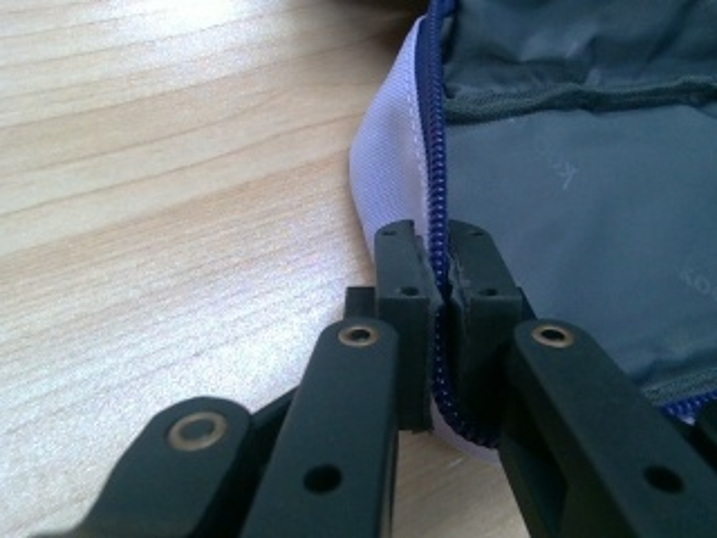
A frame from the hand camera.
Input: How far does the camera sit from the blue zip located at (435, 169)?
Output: Its depth is about 3.7 in.
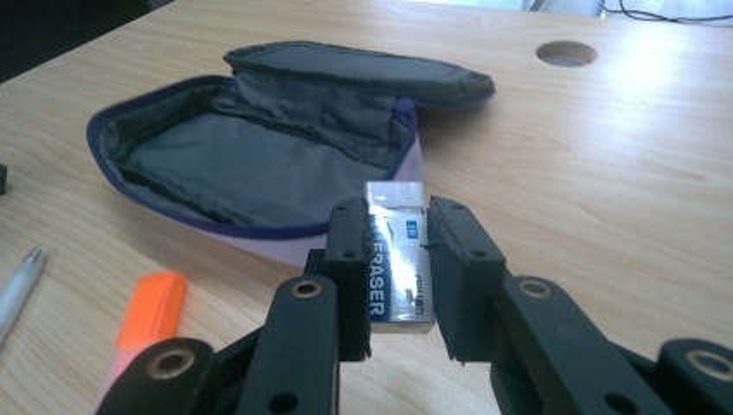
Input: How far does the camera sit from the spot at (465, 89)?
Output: Its depth is about 9.4 in.
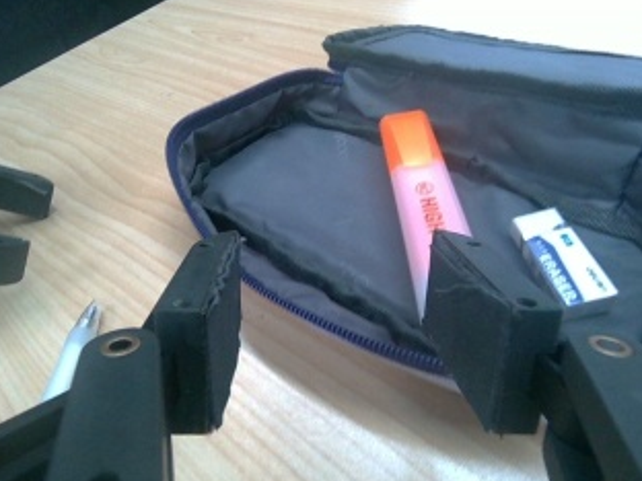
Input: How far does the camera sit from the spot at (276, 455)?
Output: Its depth is about 5.9 in.
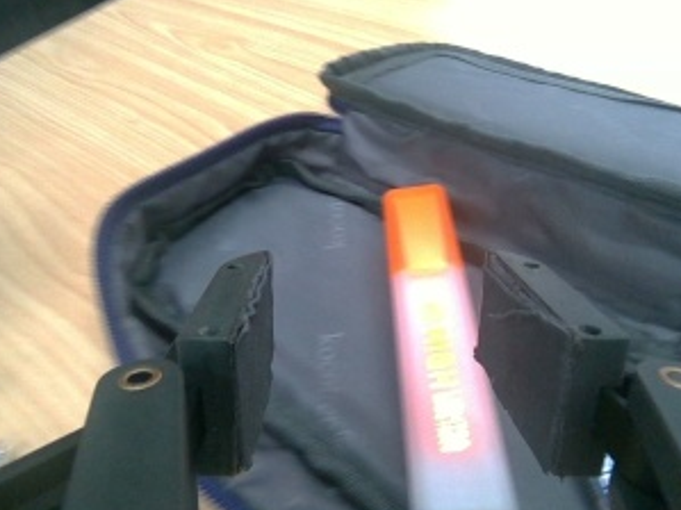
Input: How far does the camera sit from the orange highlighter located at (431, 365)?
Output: Its depth is about 5.7 in.
